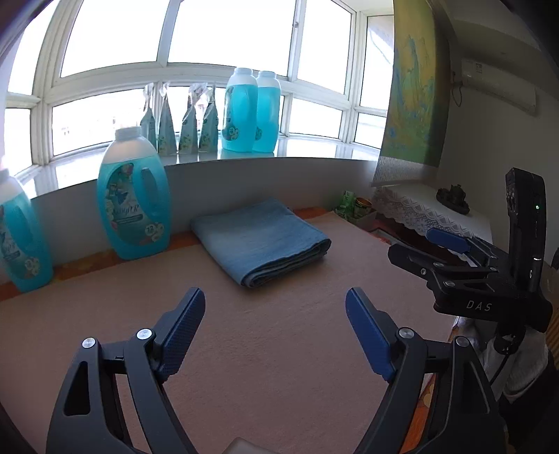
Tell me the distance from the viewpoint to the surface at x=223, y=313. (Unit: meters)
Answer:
I'd estimate 0.322 m.
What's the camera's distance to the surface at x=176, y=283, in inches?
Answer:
Looks like 14.2 in.
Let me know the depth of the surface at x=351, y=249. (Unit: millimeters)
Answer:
It's roughly 540 mm from the lens.
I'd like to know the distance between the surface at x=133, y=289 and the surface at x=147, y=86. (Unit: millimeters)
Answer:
Roughly 535 mm in a straight line.
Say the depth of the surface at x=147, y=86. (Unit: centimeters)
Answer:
The depth is 41.9 cm.
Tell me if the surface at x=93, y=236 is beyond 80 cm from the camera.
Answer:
no
